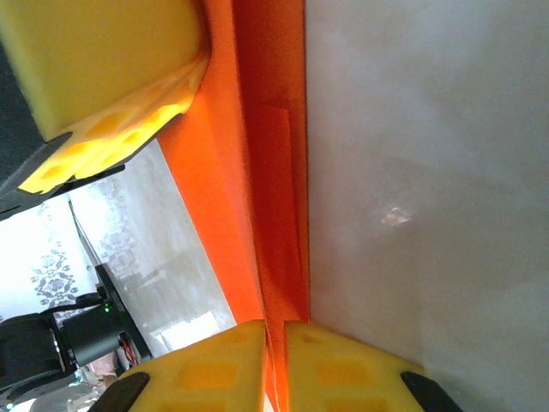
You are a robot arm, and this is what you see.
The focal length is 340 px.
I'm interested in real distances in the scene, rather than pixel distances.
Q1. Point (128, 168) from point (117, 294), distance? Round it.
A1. 0.31 m

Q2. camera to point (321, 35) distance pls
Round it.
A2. 0.06 m

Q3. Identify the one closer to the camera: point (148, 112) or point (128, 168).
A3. point (148, 112)

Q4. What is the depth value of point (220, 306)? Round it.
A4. 0.15 m

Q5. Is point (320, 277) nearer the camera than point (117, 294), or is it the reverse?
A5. point (320, 277)

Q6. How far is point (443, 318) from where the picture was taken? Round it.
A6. 0.06 m

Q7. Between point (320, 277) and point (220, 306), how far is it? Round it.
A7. 0.08 m

